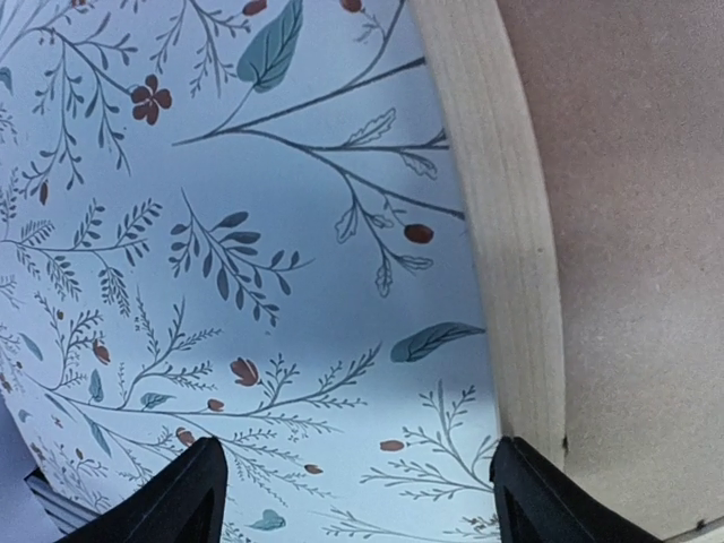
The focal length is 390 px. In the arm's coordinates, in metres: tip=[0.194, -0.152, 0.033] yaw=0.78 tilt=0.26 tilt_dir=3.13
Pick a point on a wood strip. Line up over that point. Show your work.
Wood strip: pixel (471, 61)
Going straight down, the gripper lands at: (378, 395)
Offset right in the image ~ 0.023 m
Offset up in the image ~ 0.097 m
Image right, in the arm's axes = (cos(yaw), sin(yaw)) = (cos(0.78), sin(0.78)) = (0.711, 0.703)
Image up, in the arm's axes = (-sin(yaw), cos(yaw)) = (-0.703, 0.711)
Move = offset right * image right + offset up * image up = 0.023 * (0.711, 0.703) + 0.097 * (-0.703, 0.711) = (-0.052, 0.085) m
New position = tip + move = (0.194, -0.152) + (-0.052, 0.085) = (0.142, -0.067) m
Distance to move = sqrt((-0.052)**2 + 0.085**2) = 0.100 m
Lined up to begin with (within 0.02 m)? 0.100 >= 0.02, so no
